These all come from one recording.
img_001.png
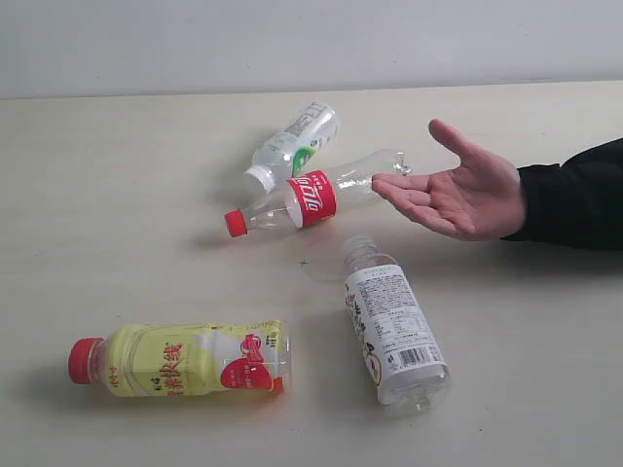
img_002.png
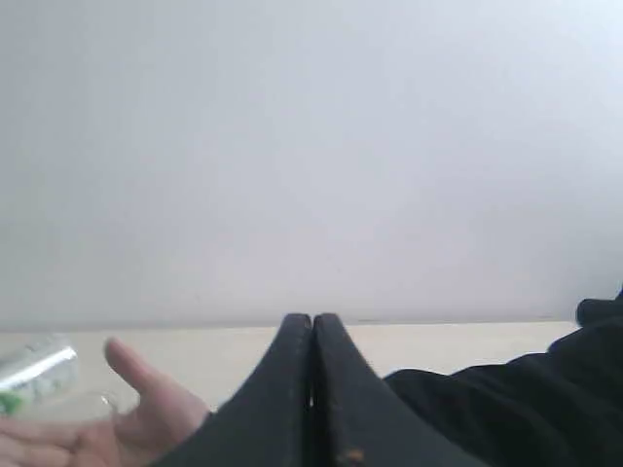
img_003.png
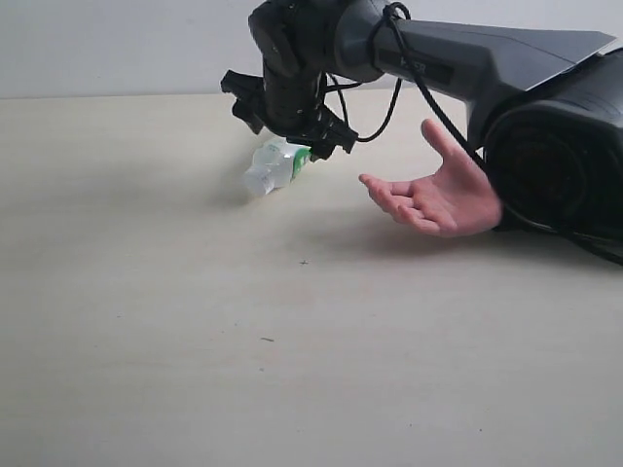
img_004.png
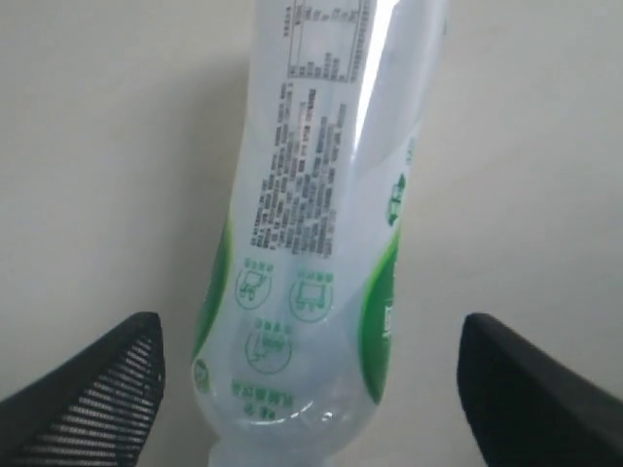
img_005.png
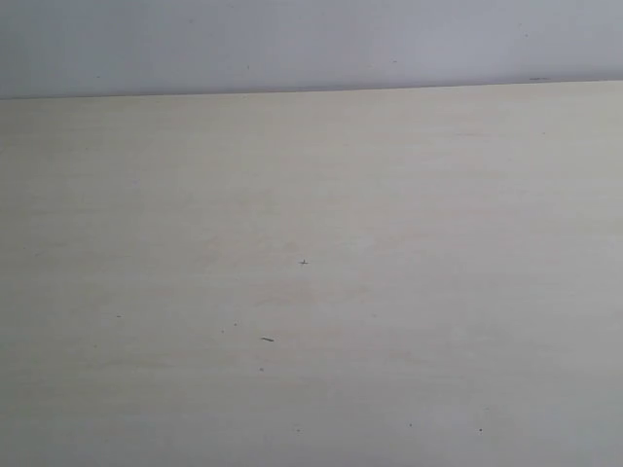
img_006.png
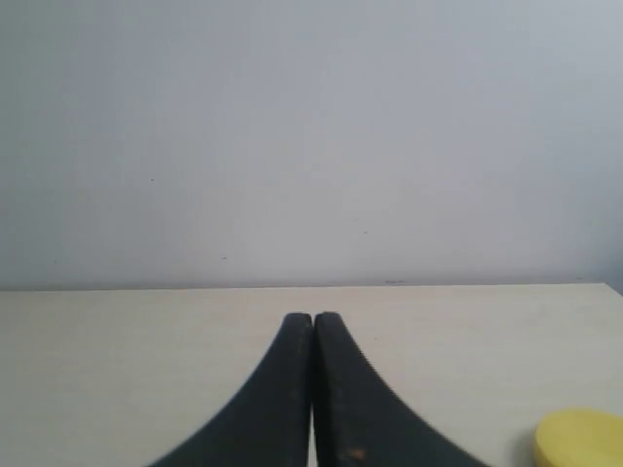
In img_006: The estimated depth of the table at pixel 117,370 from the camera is 52.0 cm.
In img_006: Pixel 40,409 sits 46.1 cm from the camera.
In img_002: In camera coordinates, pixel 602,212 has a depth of 73.8 cm.
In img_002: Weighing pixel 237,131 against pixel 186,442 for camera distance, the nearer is pixel 186,442.
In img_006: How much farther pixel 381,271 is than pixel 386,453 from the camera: 67.1 cm.
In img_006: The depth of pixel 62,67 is 62.1 cm.
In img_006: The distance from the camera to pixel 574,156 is 68.8 cm.
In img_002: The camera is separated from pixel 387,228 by 71.1 cm.
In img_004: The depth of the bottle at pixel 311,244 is 13.1 cm.
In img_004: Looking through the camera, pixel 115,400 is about 9.3 cm away.
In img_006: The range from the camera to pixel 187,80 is 63.1 cm.
